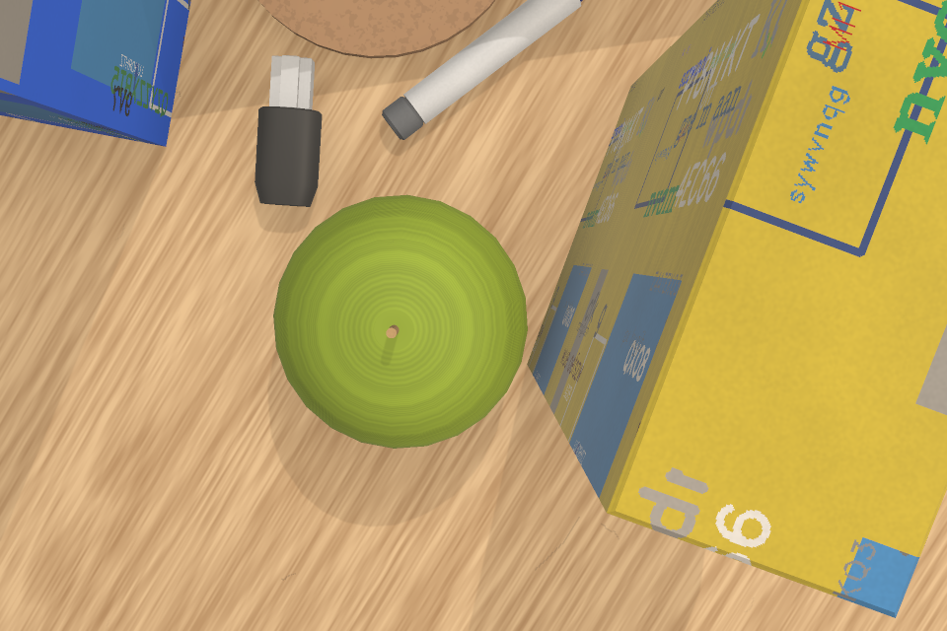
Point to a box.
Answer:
(769, 295)

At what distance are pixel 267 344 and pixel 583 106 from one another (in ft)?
0.393

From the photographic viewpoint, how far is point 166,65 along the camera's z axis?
1.035 ft

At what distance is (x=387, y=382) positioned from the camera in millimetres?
274

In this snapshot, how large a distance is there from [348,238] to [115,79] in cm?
7.0

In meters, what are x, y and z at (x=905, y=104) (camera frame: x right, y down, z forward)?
(0.056, -0.027, 0.142)

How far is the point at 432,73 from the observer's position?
323 millimetres

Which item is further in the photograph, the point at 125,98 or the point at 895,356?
the point at 125,98

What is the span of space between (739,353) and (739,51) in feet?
0.181

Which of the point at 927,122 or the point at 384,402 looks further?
the point at 384,402

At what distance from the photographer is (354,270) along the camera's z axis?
10.78 inches

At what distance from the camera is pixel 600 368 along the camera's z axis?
195 millimetres

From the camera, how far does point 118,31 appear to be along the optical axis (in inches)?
10.69

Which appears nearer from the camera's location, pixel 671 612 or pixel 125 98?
pixel 125 98

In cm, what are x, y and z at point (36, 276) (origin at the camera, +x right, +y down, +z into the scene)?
(-13.2, -1.2, 33.3)

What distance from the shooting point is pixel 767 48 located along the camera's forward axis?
15.2 cm

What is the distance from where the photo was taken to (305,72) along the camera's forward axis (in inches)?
12.59

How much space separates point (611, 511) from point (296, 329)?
0.494 feet
